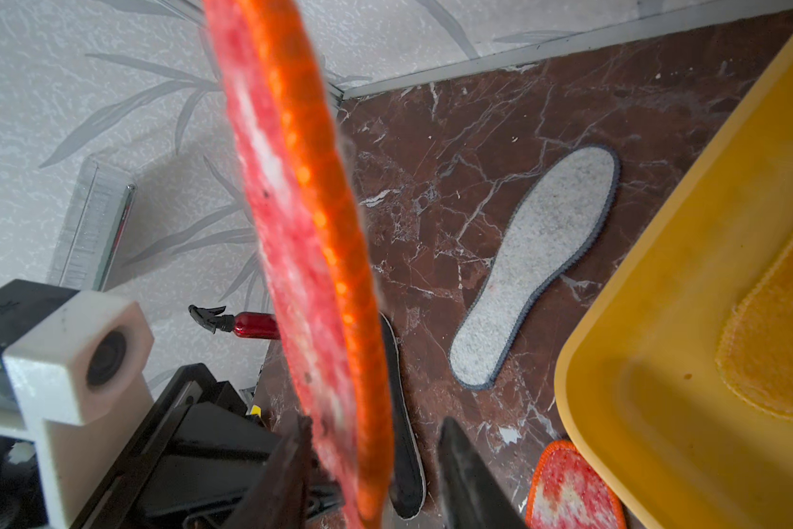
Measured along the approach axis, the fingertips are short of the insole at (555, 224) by 22.7 cm.
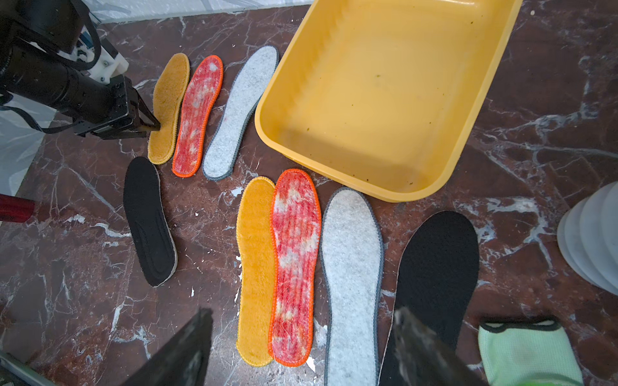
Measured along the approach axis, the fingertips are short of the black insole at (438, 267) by 13.4 cm.
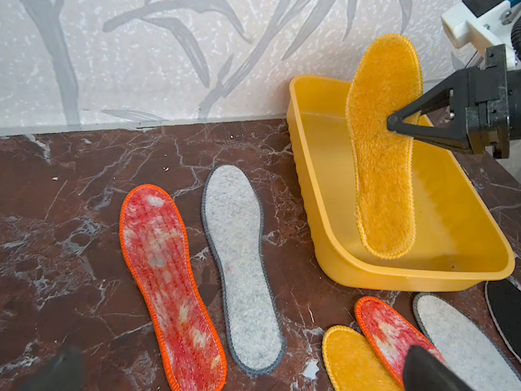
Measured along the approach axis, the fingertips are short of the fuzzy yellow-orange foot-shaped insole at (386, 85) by 30.0 cm.
